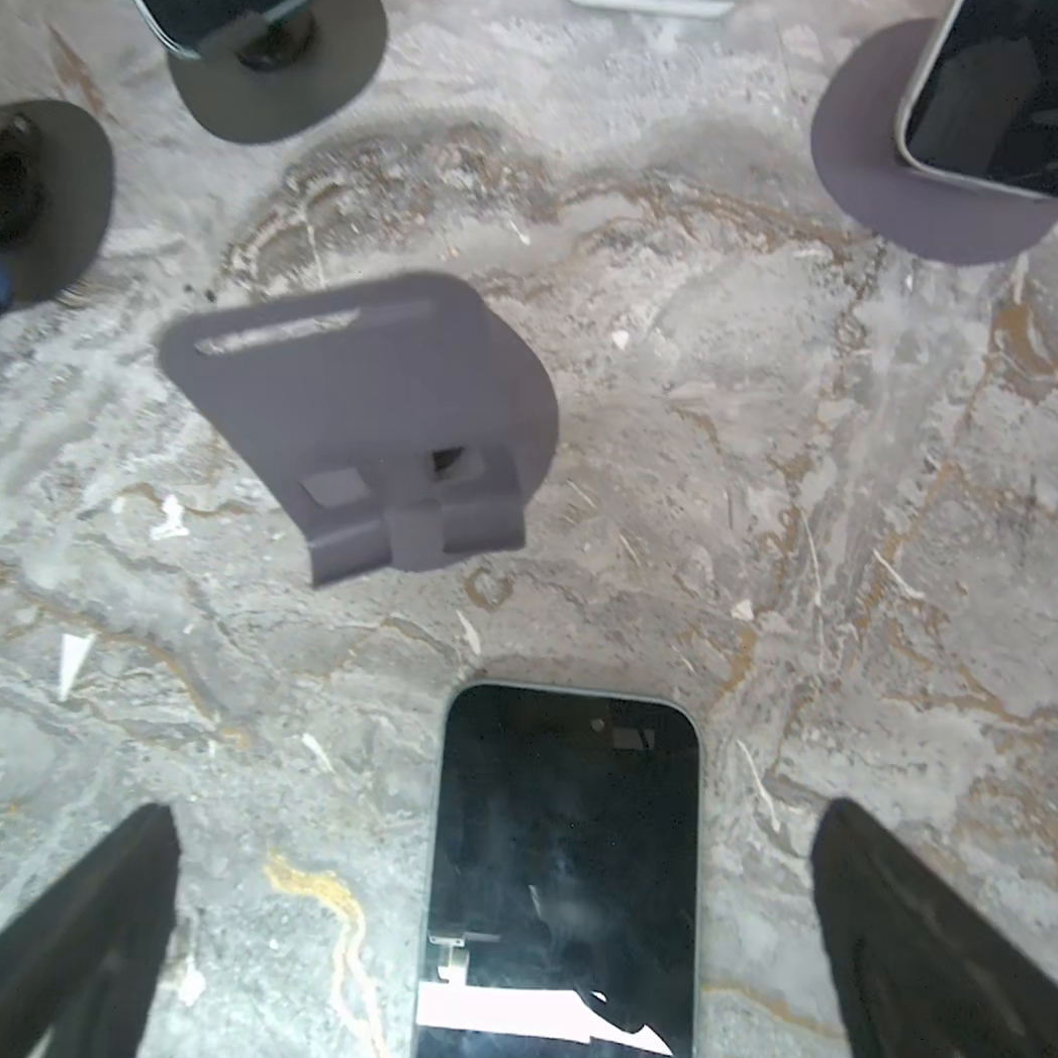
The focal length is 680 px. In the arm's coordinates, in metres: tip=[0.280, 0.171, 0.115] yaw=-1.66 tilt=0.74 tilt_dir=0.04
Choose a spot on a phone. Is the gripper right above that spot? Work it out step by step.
Phone: at (569, 865)
Going straight down, the gripper lands at: (525, 749)
Error right in the image ≈ 0.010 m
Error up in the image ≈ -0.027 m
Image right, in the arm's axes = (cos(yaw), sin(yaw)) = (cos(-1.66), sin(-1.66)) = (-0.089, -0.996)
Image up, in the arm's axes = (-sin(yaw), cos(yaw)) = (0.996, -0.089)
Move = error right × image right + error up × image up = 0.010 × (-0.089, -0.996) + (-0.027) × (0.996, -0.089) = (-0.028, -0.008) m
Goal = tip + move = (0.280, 0.171) + (-0.028, -0.008) = (0.252, 0.163) m
Length of the move = √((-0.028)² + (-0.008)²) = 0.029 m
Lined up (within 0.02 m)? 0.029 ≥ 0.02, so no
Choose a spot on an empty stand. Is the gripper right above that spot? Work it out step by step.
Empty stand: at (356, 426)
Going straight down, the gripper lands at: (525, 749)
Error right in the image ≈ -0.030 m
Error up in the image ≈ 0.067 m
Image right, in the arm's axes = (cos(yaw), sin(yaw)) = (cos(-1.66), sin(-1.66)) = (-0.089, -0.996)
Image up, in the arm's axes = (-sin(yaw), cos(yaw)) = (0.996, -0.089)
Move = error right × image right + error up × image up = -0.030 × (-0.089, -0.996) + 0.067 × (0.996, -0.089) = (0.069, 0.024) m
Goal = tip + move = (0.280, 0.171) + (0.069, 0.024) = (0.349, 0.195) m
Length of the move = √(0.069² + 0.024²) = 0.073 m
Lined up (within 0.02 m)? 0.073 ≥ 0.02, so no
